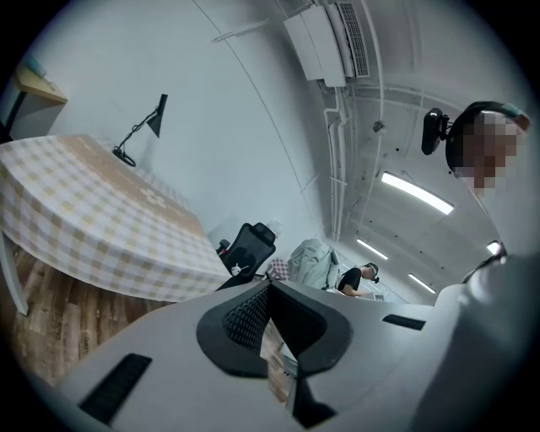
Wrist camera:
Hey, which is nearer the camera, the spot at pixel (320, 184) or the spot at pixel (211, 119)?

The spot at pixel (211, 119) sits closer.

Tell which is farther away: the spot at pixel (268, 230) or the spot at pixel (288, 202).

The spot at pixel (288, 202).

Verify: the spot at pixel (280, 247) has smaller depth from the camera than the spot at pixel (342, 229). Answer yes or no.

yes

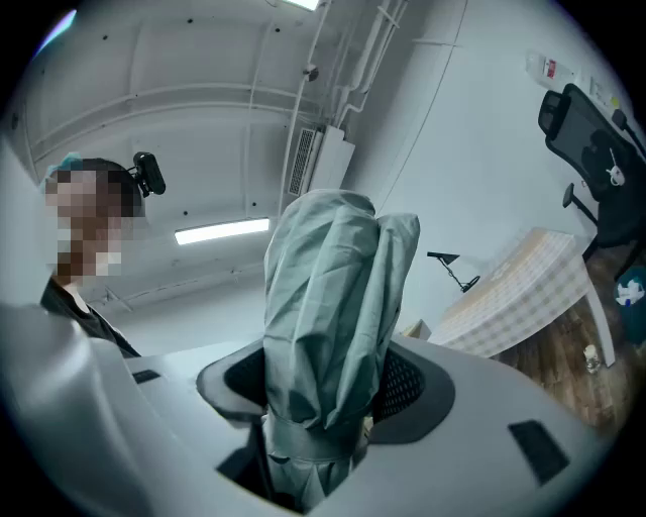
Hey, which is nearer the camera, the spot at pixel (420, 257) or the spot at pixel (295, 298)?

The spot at pixel (295, 298) sits closer.

Tell which is farther away: the spot at pixel (263, 234) or the spot at pixel (198, 163).

The spot at pixel (263, 234).

Verify: the spot at pixel (407, 169) has smaller depth from the camera than the spot at pixel (239, 267). Answer yes or no.

yes

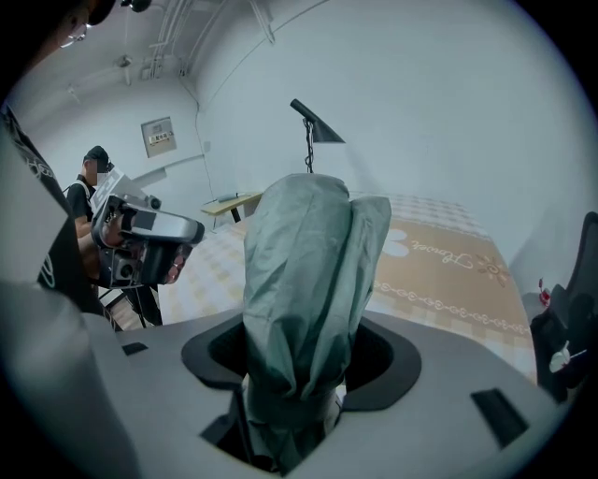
Hey, which is nearer the camera, the spot at pixel (298, 341) or the spot at pixel (370, 138)?

The spot at pixel (298, 341) sits closer.

Tell which is farther away: the spot at pixel (362, 185) or the spot at pixel (287, 158).

The spot at pixel (287, 158).

Verify: the spot at pixel (215, 265) has smaller depth from the camera than the spot at pixel (316, 169). Answer yes or no.

yes

